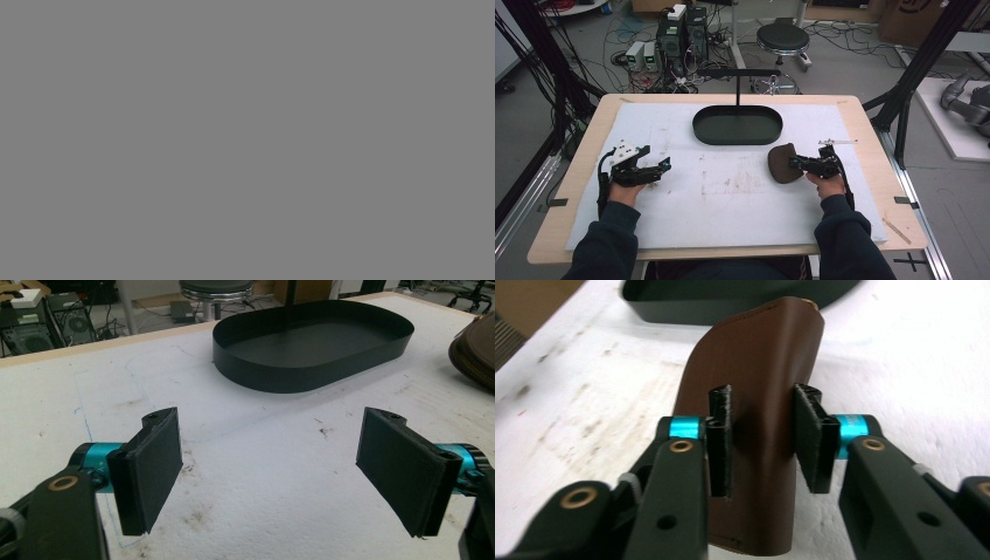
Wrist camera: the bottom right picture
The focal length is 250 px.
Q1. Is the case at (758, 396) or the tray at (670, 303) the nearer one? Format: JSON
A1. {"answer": "case"}

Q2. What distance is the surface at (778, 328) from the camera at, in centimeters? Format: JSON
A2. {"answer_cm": 11.2}

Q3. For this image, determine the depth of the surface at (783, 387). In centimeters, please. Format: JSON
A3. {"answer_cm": 10.4}

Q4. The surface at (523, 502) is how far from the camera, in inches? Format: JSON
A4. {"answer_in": 8.6}

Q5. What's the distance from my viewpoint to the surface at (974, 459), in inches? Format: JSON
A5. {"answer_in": 4.1}

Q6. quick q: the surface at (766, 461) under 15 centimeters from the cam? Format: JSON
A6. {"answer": true}

